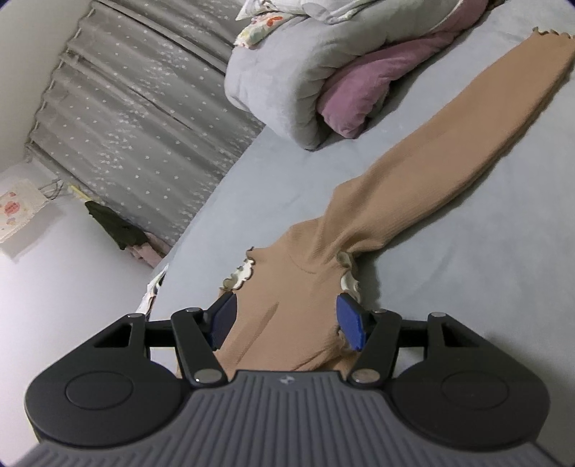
Which is farther out, the floral cloth @ (262, 25) or the dark garment @ (111, 224)?
=> The dark garment
Is the point at (119, 283) less than 93 cm away from where the picture was taken?
=> No
What's the distance to the mauve blanket @ (363, 93) from the camera position? A rough figure will do.
=> About 34 cm
Please determine whether the cream frilled collar @ (240, 274) is closer to the camera than the point at (383, 74).
=> No
Which is the more distant of the rolled grey quilt @ (287, 79) and the grey-blue bed sheet @ (449, 287)?
=> The rolled grey quilt
Depth check: which is nearer the camera, the point at (97, 47) or the point at (485, 147)?
=> The point at (485, 147)
